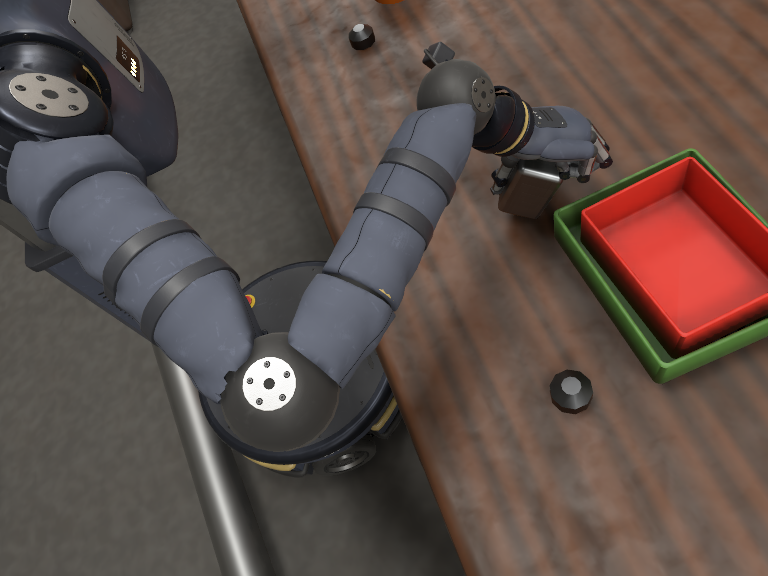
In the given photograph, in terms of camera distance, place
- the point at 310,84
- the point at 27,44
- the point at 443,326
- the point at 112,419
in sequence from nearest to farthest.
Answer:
the point at 27,44, the point at 443,326, the point at 310,84, the point at 112,419

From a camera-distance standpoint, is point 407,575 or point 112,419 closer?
point 407,575

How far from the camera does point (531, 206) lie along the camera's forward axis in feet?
2.337

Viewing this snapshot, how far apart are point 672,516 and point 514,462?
15.1cm

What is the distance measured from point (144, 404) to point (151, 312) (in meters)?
1.479

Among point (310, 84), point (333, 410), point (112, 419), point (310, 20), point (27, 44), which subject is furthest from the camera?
point (112, 419)

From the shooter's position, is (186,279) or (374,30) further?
(374,30)

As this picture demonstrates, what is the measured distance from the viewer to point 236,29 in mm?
2634

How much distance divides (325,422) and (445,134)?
0.261 m

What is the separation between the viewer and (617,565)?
54.0cm

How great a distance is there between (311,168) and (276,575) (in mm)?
1059

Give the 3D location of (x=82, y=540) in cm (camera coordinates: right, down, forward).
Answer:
(-83.8, 70.2, 162.1)

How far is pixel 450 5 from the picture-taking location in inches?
39.05

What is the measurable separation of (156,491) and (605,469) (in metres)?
1.413

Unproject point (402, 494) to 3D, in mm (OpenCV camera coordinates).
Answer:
(46, 516, 1457)

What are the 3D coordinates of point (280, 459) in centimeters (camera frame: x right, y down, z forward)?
(-23.3, 38.6, 131.2)

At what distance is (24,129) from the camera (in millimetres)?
485

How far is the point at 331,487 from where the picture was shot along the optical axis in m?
1.512

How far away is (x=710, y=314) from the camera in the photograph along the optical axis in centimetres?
62.0

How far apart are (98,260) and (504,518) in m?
0.448

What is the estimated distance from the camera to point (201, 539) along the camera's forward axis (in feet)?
5.035

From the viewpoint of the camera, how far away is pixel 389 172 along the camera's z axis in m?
0.496
